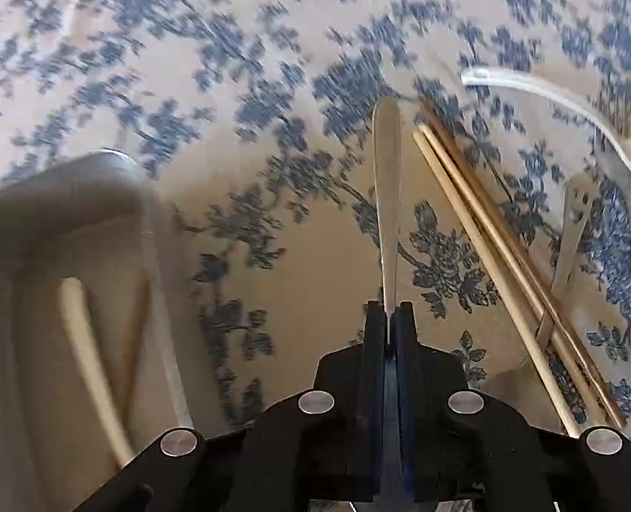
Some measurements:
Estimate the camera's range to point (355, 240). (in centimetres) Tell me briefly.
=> From where the picture was taken, point (355, 240) is about 21.1 cm away.
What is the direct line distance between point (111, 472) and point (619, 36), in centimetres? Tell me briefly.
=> The vector from point (111, 472) to point (619, 36) has a length of 44.6 cm.
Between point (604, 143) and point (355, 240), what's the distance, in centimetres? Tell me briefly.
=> The Euclidean distance from point (604, 143) to point (355, 240) measures 16.6 cm.
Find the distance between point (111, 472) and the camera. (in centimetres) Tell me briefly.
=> Looking through the camera, point (111, 472) is about 17.4 cm away.
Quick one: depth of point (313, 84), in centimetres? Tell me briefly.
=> Along the camera's viewing axis, point (313, 84) is 24.8 cm out.
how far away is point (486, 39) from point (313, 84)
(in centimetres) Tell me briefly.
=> The real-world distance between point (313, 84) and point (486, 39) is approximately 12.6 cm.
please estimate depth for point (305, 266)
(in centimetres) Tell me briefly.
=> Measured from the camera, point (305, 266) is 20.7 cm away.
